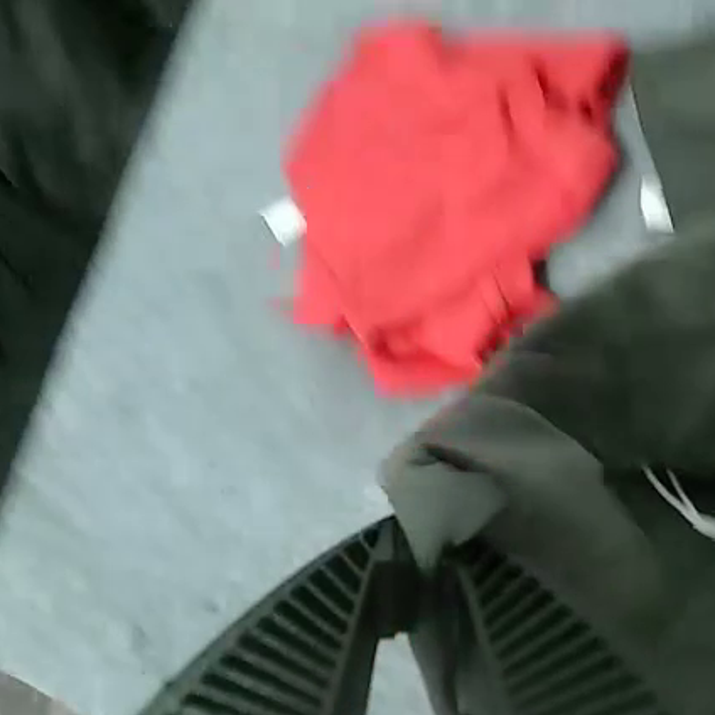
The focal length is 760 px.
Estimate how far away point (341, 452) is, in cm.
35.8
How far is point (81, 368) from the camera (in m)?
0.44
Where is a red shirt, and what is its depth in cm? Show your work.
Position in the image: (434, 203)
Endpoints: (436, 391), (464, 38)
Size in the image = sqrt((464 - 436)**2 + (391 - 38)**2) = 354 px
True size ~ 17.1 cm
Depth = focal length * true size / size in the image = 760 * 17.1 / 354 = 36.7 cm
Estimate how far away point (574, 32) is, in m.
0.36
